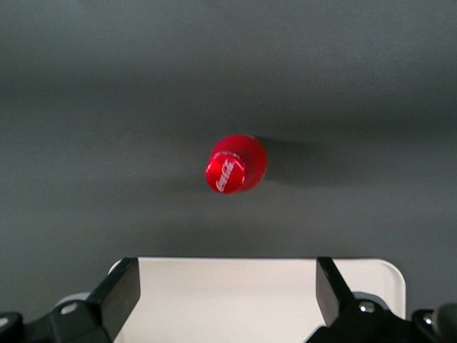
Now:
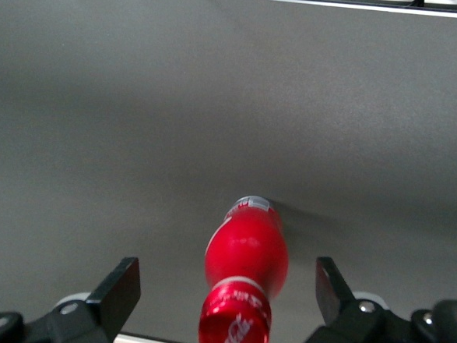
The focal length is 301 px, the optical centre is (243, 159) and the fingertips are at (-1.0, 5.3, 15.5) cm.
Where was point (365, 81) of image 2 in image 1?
[315, 31]
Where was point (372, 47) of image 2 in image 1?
[317, 4]
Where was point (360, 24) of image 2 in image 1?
out of view
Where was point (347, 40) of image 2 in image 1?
[296, 2]
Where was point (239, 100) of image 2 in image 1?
[220, 63]
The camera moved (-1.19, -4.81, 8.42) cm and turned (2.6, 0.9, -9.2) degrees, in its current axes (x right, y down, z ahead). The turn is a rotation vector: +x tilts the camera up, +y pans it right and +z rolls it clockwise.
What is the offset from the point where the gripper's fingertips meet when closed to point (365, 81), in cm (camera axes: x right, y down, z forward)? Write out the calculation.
In image 1: (315, 31)
Lens distortion: small
With the camera's turn undone = (315, 31) rotated by (-2.6, -0.9, 9.2) degrees = (327, 60)
Shift in x = 327 - 365 = -38 px
Pixels from centre = 327 - 243 = 84 px
Depth = (focal length * move right - pixels from centre * move ahead) / shift = (301 * (-1.19) - 84 * 8.42) / (-38) = (-358.19 - 707.28) / (-38) = -1065.47 / (-38) = 28.0 cm
Right of the camera = (x - centre x) * depth / focal length = (365 - 243) * 28.0 / 301 = 11.3 cm
Down from the camera = (y - centre y) * depth / focal length = (81 - 159) * 28.0 / 301 = -7.3 cm
From the fingertips = (right, down, depth) - fingertips = (11.3, -7.3, 28.0) - (-1.0, 5.3, 15.5) = (12.3, -12.6, 12.5) cm
Would the fingertips close on that exact spot? no
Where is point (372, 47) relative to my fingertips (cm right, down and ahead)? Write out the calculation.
In image 1: (317, 4)
Lens distortion: small
With the camera's turn undone = (317, 4) rotated by (-2.6, -0.9, 9.2) degrees = (333, 34)
Shift in x = 333 - 372 = -39 px
Pixels from centre = 333 - 243 = 90 px
Depth = (focal length * move right - pixels from centre * move ahead) / shift = (301 * (-1.19) - 90 * 8.42) / (-39) = (-358.19 - 757.8) / (-39) = -1115.99 / (-39) = 28.6 cm
Right of the camera = (x - centre x) * depth / focal length = (372 - 243) * 28.6 / 301 = 12.3 cm
Down from the camera = (y - centre y) * depth / focal length = (47 - 159) * 28.6 / 301 = -10.6 cm
From the fingertips = (right, down, depth) - fingertips = (12.3, -10.6, 28.6) - (-1.0, 5.3, 15.5) = (13.3, -15.9, 13.1) cm
Would the fingertips close on that exact spot? no
